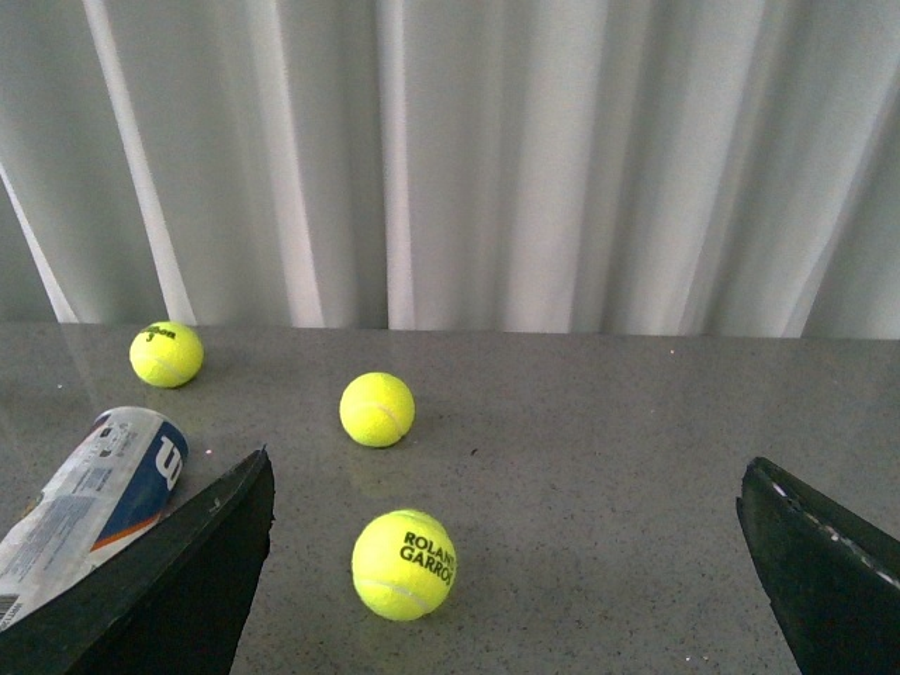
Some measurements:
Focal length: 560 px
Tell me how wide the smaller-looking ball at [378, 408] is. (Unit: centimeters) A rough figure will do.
7 cm

